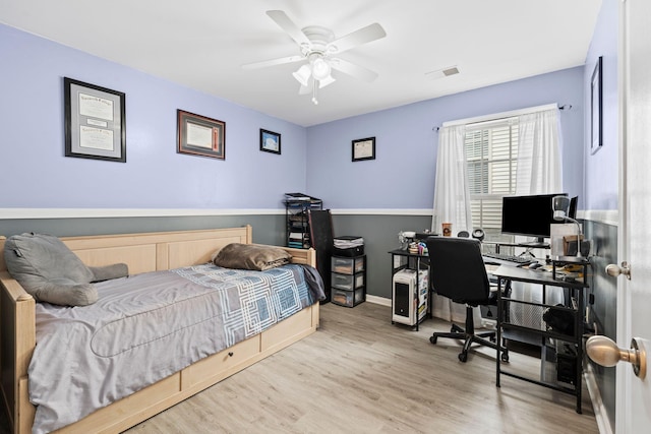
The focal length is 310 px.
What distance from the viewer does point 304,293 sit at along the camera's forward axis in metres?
2.85

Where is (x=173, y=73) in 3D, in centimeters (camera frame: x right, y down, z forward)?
(-140, -132, 282)

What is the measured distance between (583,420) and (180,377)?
2377 mm

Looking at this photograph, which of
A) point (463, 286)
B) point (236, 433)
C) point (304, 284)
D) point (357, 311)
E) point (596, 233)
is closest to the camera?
point (236, 433)

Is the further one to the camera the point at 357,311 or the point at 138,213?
the point at 357,311

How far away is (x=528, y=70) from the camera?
2748 mm

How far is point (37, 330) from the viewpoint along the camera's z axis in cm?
145

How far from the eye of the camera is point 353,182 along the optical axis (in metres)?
4.11

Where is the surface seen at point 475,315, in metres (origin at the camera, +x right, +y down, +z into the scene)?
(1.53, 1.01, 3.12)

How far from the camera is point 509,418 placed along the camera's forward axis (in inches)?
69.5

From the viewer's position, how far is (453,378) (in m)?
2.17

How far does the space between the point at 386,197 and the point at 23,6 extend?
3.43 m

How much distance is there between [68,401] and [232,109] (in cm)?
302

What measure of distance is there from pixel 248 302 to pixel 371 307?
1.88 meters

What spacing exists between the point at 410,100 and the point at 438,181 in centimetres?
101

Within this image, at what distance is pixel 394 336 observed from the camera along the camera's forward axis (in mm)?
2873

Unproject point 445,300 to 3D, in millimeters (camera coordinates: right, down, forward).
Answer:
(1295, 904, 3318)

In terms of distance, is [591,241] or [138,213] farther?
[138,213]

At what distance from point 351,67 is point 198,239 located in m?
2.21

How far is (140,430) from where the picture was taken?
65.4 inches

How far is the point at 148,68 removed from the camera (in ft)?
8.88

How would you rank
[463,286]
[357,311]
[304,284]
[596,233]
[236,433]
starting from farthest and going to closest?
[357,311] > [304,284] > [463,286] > [596,233] > [236,433]
